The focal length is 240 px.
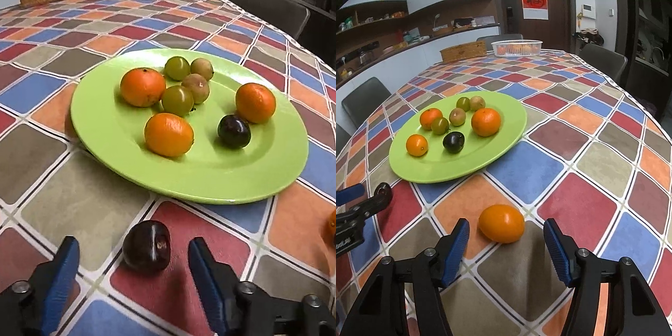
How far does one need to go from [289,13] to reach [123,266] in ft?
2.504

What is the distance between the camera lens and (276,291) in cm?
12.6

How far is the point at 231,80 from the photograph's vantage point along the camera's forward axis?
0.849ft

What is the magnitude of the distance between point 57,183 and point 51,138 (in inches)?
1.99

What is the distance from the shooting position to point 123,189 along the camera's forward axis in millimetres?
161

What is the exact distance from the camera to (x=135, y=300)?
0.378ft

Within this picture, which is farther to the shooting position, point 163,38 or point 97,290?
point 163,38

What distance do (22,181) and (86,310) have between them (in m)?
0.105

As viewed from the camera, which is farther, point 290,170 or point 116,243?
point 290,170

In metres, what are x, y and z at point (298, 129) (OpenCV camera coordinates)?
(0.126, -0.037, 0.204)

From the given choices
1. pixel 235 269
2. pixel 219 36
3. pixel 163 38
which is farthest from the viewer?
pixel 219 36

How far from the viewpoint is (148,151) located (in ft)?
0.560

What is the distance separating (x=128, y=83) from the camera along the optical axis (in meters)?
0.195

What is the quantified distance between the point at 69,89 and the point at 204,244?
212mm

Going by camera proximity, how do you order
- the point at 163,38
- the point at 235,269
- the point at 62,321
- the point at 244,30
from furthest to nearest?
the point at 244,30
the point at 163,38
the point at 235,269
the point at 62,321

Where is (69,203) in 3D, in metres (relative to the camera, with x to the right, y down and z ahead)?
(-0.065, 0.023, 0.148)

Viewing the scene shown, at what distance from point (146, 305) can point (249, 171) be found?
11.4 centimetres

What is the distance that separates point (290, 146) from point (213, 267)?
145 mm

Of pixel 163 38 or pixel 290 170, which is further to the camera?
pixel 163 38

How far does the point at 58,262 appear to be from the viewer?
0.086 meters

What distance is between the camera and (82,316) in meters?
0.104

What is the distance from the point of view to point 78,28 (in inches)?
14.94

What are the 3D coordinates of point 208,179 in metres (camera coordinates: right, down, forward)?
(0.027, 0.007, 0.156)
